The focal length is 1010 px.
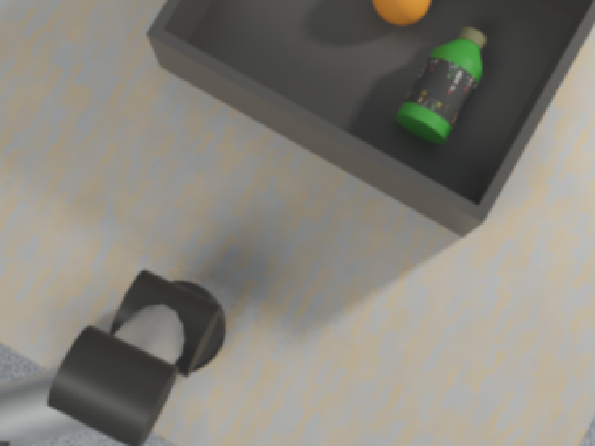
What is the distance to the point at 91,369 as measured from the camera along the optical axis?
2.681 feet

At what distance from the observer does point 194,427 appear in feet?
3.65

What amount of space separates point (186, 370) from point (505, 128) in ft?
1.54

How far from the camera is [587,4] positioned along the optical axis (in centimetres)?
110.8

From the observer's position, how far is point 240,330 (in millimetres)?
1128

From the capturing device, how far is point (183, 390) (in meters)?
1.12

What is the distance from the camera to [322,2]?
1179mm

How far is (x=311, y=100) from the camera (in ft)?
3.81

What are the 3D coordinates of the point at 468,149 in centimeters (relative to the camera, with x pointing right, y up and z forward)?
(19.5, 8.4, 115.6)

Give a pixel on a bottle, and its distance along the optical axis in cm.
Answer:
[443,88], 110.2 cm

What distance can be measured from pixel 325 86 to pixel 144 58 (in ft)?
0.70

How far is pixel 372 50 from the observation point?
117.1cm

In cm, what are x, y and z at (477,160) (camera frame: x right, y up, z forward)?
(20.5, 7.1, 115.5)
